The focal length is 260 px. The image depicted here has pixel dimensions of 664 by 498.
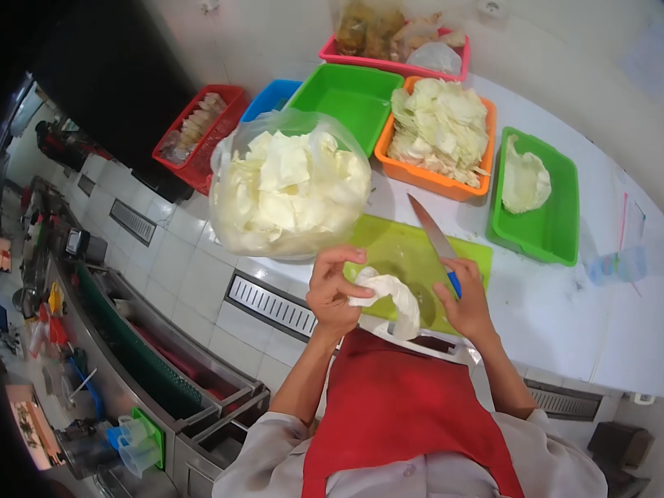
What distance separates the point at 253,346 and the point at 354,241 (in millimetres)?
1359

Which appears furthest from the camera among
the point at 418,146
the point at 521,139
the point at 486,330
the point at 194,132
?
the point at 194,132

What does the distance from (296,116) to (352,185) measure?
156 millimetres

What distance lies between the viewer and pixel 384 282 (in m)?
0.29

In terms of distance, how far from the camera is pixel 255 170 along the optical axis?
0.39 m

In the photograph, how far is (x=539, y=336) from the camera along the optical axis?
411 millimetres

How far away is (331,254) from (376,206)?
0.981 feet

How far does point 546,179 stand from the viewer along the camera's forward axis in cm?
40.0

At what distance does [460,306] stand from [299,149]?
1.113 ft

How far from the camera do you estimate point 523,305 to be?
0.44m

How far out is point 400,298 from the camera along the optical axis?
289 millimetres

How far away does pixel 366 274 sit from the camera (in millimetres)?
312

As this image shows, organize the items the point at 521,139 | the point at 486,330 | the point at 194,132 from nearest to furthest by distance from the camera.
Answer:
the point at 486,330 < the point at 521,139 < the point at 194,132

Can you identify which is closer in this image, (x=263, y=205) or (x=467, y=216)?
(x=263, y=205)

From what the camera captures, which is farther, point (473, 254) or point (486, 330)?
point (473, 254)

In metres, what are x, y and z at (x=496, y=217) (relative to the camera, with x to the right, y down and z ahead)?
(0.313, -0.066, 0.415)

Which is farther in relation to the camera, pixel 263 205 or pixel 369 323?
pixel 369 323

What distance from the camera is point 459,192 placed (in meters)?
0.52

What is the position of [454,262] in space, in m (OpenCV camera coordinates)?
(0.200, 0.022, 0.384)

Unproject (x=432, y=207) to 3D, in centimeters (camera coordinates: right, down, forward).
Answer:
(22.5, -9.6, 54.1)

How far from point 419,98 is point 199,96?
178.3 cm

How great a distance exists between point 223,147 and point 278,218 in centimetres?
14.0

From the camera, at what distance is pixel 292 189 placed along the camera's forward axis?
0.37m
